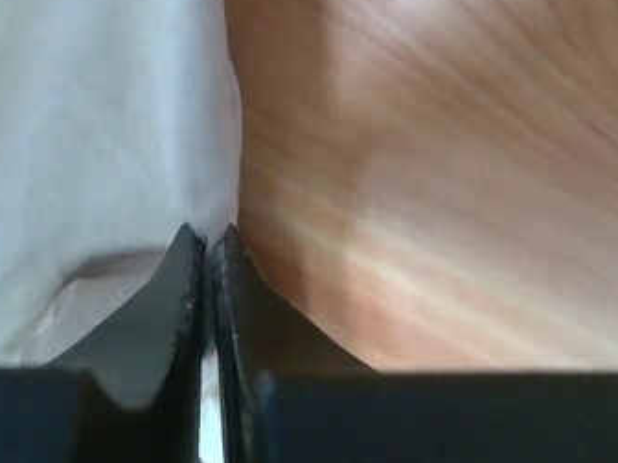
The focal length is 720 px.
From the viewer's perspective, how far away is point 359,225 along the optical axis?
0.518 feet

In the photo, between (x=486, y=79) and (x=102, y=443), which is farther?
(x=486, y=79)

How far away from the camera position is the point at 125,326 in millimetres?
92

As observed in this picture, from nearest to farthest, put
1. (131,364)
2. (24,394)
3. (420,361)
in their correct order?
(24,394) < (131,364) < (420,361)

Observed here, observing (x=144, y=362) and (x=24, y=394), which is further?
(x=144, y=362)

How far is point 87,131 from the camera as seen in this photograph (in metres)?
0.172

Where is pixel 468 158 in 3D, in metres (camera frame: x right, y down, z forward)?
(0.029, -0.014, 0.135)

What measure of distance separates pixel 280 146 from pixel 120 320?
0.072 meters

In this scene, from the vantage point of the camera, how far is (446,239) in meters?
0.148

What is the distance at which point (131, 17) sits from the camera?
0.149 metres

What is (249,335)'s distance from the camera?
9.1cm

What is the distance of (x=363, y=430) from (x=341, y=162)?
120 mm

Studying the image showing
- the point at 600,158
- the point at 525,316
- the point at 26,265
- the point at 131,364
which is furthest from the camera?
the point at 26,265

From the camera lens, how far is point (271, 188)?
0.542 ft

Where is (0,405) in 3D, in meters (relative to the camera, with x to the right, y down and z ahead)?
(-0.014, 0.008, 0.032)

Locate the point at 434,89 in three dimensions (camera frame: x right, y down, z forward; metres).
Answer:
(0.022, -0.026, 0.130)

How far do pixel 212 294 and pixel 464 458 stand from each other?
0.247 ft

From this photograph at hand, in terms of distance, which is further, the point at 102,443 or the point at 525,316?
the point at 525,316

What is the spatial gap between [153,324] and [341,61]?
6.8cm

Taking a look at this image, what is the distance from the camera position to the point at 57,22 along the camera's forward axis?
0.160 meters

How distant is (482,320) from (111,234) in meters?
0.092

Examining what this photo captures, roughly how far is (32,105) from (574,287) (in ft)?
0.439

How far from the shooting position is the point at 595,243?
0.133 m
